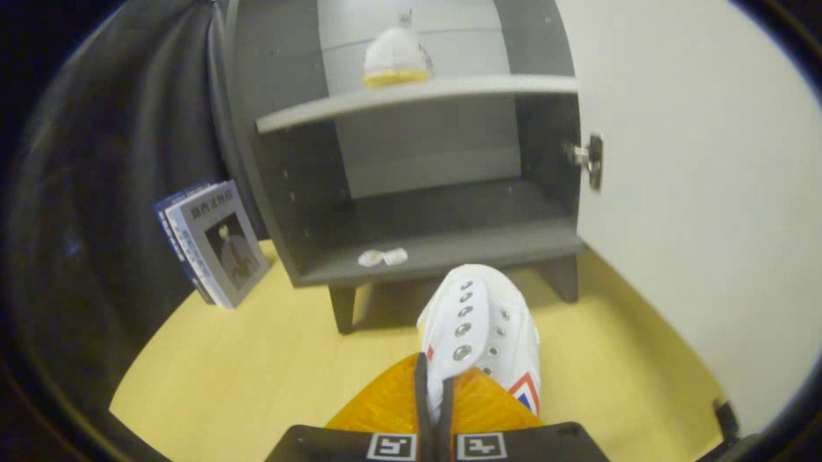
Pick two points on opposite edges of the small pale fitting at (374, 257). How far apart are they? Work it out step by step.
Real span ≈ 6.1 cm
Opposite edges: (357, 259), (407, 256)
Span in pixels = sqrt((407 - 357)^2 + (259 - 256)^2) = 50 px
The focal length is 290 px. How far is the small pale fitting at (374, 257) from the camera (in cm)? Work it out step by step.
Distance = focal length * real span / span in pixels = 290 * 6.1 / 50 = 35.4 cm
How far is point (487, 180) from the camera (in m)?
0.57
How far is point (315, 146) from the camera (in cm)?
37.9
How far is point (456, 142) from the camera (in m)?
0.53
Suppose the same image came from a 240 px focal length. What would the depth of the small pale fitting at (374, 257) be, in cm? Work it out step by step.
Distance = focal length * real span / span in pixels = 240 * 6.1 / 50 = 29.3 cm
